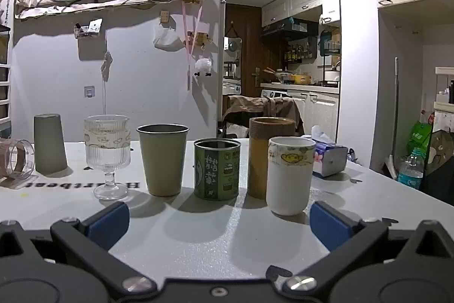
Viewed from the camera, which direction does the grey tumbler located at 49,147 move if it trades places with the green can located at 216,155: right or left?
right
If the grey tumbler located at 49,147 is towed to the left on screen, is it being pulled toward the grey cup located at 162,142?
no
